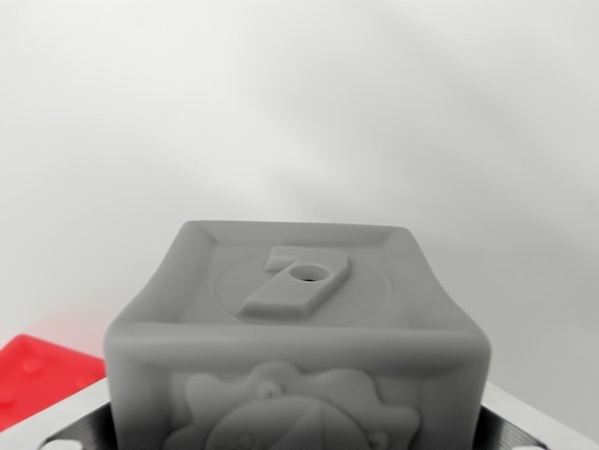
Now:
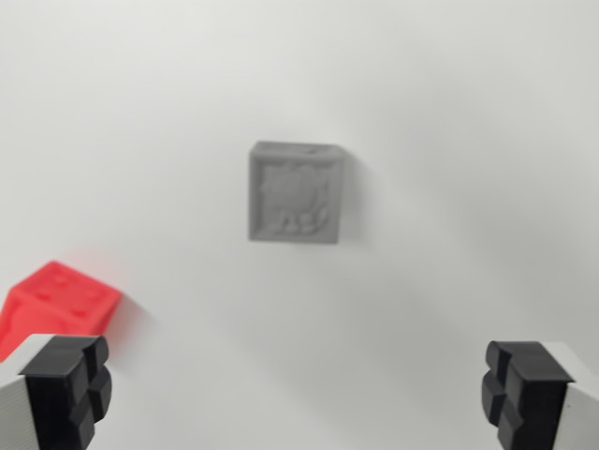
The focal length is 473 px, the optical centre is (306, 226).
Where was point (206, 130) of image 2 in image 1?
[230, 95]
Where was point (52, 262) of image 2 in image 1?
[20, 337]
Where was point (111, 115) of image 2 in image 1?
[73, 91]
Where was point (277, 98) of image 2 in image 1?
[343, 23]
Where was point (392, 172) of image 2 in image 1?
[547, 123]
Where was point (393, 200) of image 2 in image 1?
[550, 170]
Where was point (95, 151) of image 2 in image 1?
[57, 154]
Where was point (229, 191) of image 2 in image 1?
[279, 192]
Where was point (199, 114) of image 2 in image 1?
[216, 70]
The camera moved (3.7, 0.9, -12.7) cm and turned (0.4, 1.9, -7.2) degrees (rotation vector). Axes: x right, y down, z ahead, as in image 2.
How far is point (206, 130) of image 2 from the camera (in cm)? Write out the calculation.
Same point in image 1: (230, 95)
Lens distortion: small
With the camera's turn undone = (230, 95) rotated by (-0.4, -1.9, 7.2) degrees = (231, 88)
Shift in y = 88 - 130 = -42 px
Pixels from centre = 88 - 226 = -138 px
Depth = (focal length · move down - pixels from centre · move ahead) / shift = (473 · 0.9 - (-138) · (-12.7)) / (-42) = (425.7 - 1752.6) / (-42) = -1326.9 / (-42) = 31.6 cm
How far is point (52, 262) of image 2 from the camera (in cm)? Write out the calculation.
Same point in image 1: (20, 337)
Lens distortion: small
With the camera's turn undone = (20, 337) rotated by (-0.4, -1.9, 7.2) degrees = (-15, 304)
Shift in x = -15 - 52 = -67 px
Pixels from centre = -15 - 306 = -321 px
Depth = (focal length · move right - pixels from centre · move ahead) / shift = (473 · 3.7 - (-321) · (-12.7)) / (-67) = (1750.1 - 4076.7) / (-67) = -2326.6 / (-67) = 34.7 cm
